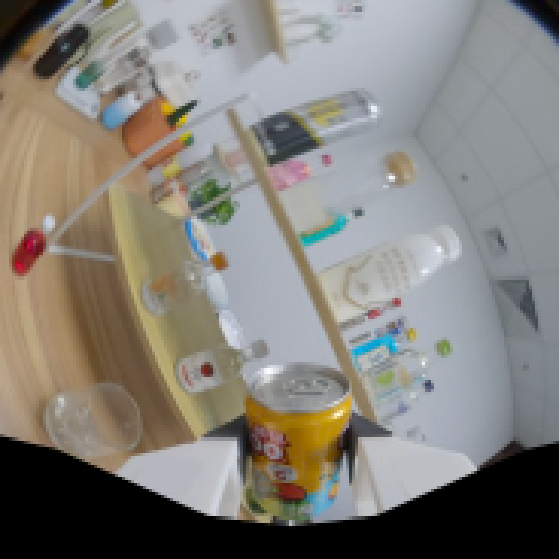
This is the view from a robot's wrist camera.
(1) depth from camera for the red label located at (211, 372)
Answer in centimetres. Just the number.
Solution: 23.8
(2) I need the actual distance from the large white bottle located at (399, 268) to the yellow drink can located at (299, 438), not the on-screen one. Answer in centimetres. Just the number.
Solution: 17.6
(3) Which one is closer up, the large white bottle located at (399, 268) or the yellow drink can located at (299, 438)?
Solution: yellow drink can
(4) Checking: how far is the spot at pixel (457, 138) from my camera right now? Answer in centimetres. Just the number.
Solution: 147.0
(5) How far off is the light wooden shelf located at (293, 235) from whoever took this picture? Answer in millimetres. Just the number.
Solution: 217
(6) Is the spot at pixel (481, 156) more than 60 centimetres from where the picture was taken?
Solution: Yes.
